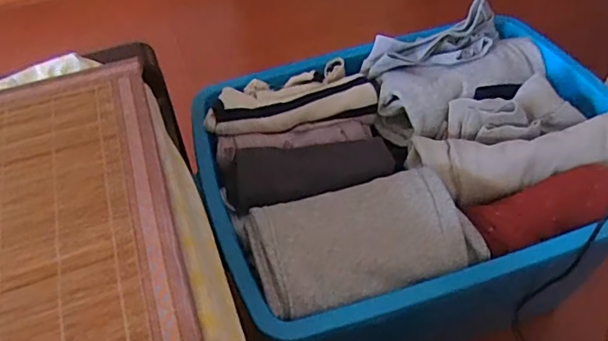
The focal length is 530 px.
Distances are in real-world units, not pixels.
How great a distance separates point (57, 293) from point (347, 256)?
29.7 cm

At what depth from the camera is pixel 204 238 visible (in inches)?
21.06

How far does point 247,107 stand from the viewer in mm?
744

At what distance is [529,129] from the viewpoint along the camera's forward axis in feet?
2.414

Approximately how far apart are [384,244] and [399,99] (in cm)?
26.1

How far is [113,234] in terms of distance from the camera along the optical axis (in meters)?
0.469

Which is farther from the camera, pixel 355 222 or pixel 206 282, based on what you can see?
pixel 355 222

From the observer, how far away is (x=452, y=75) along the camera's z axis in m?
0.815

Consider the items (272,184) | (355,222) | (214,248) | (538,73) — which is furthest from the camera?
(538,73)

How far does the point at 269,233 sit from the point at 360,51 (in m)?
0.393

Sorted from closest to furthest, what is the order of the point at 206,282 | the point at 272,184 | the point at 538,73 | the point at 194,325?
the point at 194,325 → the point at 206,282 → the point at 272,184 → the point at 538,73

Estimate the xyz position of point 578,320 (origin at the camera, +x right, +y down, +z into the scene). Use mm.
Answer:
(448, 245, 860)

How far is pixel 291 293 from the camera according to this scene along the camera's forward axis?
0.572m

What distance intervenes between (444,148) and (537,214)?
0.473 feet

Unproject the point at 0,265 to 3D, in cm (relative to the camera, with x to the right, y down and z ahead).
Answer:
(-26.3, 8.3, 45.6)

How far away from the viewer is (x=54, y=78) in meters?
0.611

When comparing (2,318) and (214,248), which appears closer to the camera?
(2,318)

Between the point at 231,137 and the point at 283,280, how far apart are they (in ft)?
0.836

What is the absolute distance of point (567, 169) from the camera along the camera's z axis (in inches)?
27.57

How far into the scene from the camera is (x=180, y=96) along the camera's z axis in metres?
1.768

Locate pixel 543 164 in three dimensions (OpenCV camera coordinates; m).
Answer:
(0.317, -0.008, 0.698)

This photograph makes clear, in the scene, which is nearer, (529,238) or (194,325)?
(194,325)

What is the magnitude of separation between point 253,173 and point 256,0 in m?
1.342
